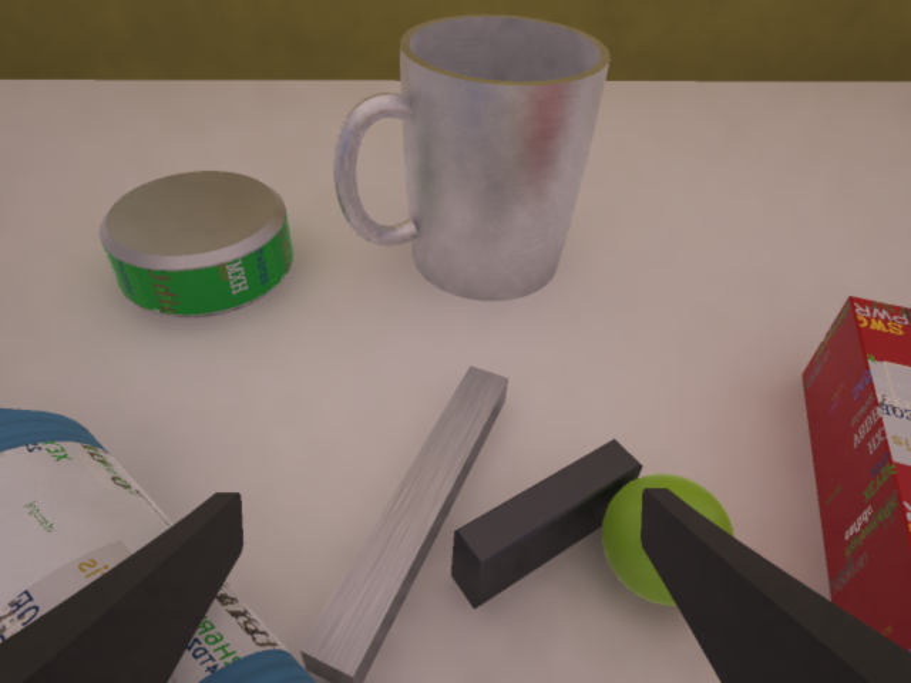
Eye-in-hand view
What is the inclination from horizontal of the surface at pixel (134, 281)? 90 degrees
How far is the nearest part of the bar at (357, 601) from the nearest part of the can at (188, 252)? 4 inches
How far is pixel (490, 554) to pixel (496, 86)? 7 inches
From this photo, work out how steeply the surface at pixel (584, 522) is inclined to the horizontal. 90 degrees
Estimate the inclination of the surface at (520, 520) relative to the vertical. 90 degrees
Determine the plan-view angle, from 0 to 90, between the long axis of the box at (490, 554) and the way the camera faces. 54 degrees
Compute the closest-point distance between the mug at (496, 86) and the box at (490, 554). 4 inches
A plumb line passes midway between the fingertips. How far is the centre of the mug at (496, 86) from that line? 8 inches
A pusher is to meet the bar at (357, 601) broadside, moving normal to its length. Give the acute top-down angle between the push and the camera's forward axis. 67 degrees
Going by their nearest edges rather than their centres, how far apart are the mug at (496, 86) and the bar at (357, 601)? 2 inches
